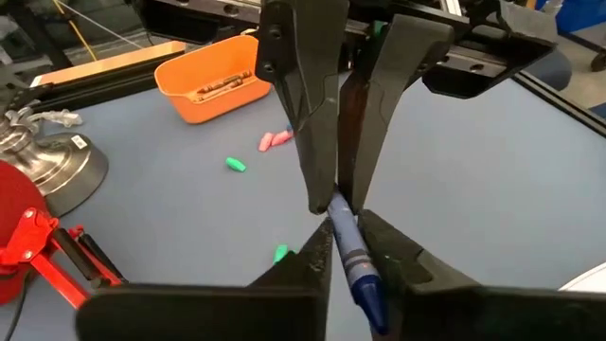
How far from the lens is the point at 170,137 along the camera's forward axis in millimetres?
425

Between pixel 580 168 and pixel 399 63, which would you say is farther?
pixel 580 168

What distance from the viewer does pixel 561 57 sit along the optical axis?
0.96m

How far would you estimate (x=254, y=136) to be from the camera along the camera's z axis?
40.5 centimetres

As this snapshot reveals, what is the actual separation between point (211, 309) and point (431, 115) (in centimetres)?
40.6

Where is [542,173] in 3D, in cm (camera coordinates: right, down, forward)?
(24.4, 0.0, 31.3)

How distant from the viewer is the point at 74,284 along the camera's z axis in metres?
0.24

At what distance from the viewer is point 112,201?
0.36 metres

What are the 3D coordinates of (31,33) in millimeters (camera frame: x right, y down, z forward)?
(-1418, -724, 1572)

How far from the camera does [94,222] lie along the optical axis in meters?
0.34

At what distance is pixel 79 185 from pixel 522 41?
1.413ft

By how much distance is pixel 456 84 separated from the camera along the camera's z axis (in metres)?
0.17

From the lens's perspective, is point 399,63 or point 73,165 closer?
point 399,63

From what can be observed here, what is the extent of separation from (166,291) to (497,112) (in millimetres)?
441

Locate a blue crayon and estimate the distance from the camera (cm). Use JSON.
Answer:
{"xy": [353, 258], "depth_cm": 8.2}

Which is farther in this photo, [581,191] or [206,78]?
[206,78]

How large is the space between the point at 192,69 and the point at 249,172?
0.714 ft

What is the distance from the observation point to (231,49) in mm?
482
